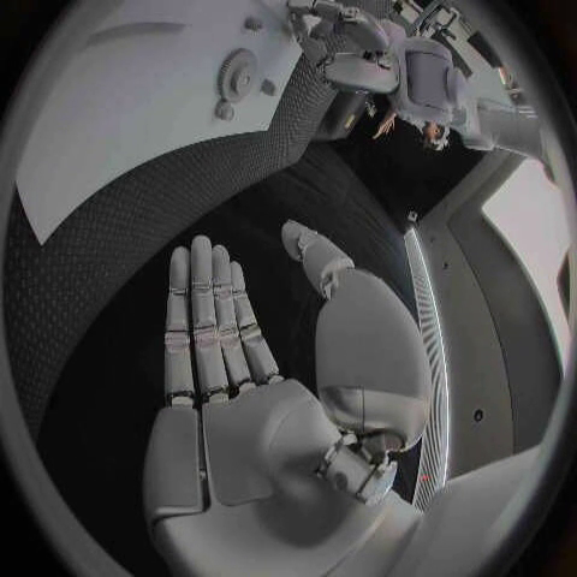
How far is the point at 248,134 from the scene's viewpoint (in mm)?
252

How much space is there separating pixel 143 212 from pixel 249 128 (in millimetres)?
216

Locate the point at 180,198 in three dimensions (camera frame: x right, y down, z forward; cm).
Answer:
(-16.3, -11.3, 21.3)

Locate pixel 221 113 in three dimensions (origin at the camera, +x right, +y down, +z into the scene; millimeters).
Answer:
(-79, -178, 152)

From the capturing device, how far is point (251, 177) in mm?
402

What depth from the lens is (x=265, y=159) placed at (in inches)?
15.50

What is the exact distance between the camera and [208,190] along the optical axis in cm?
26.9

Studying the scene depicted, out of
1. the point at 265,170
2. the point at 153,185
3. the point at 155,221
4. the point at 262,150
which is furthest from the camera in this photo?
the point at 265,170

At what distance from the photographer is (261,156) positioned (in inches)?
14.47

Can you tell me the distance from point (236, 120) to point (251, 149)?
112 mm

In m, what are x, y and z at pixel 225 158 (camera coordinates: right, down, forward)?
(-0.106, -0.189, 0.248)

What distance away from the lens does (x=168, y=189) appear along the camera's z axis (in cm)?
17.7

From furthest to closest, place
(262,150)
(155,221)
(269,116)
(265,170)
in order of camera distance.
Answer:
(265,170), (262,150), (269,116), (155,221)

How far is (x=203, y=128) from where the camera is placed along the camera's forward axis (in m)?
0.158

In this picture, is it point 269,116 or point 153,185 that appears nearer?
point 153,185

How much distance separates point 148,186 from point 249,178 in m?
0.296

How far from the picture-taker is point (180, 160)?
164 mm

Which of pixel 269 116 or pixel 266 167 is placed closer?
pixel 269 116

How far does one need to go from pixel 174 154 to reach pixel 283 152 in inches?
16.22

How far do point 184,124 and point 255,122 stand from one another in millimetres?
160

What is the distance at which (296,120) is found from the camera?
1.223ft

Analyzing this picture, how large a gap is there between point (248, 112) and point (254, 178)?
0.218m

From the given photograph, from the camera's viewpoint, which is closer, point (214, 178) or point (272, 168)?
point (214, 178)
